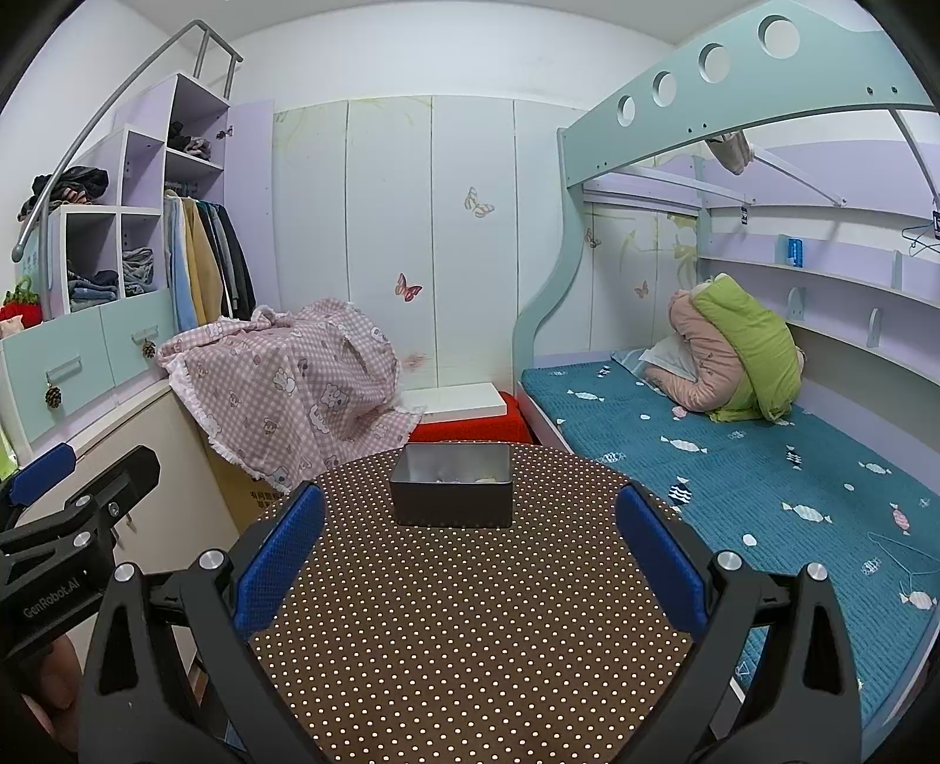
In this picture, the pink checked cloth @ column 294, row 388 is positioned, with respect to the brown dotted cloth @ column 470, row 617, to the left.
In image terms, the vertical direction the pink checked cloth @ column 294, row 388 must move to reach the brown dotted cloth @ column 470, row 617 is down.
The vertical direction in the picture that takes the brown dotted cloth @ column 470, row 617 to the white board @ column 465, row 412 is up.
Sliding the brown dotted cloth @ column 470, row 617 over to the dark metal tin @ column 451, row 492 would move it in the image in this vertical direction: up.
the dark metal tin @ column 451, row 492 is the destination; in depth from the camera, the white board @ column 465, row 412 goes closer
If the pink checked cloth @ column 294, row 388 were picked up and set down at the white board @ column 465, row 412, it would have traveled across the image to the right.
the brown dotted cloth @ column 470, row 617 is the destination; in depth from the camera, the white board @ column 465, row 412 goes closer
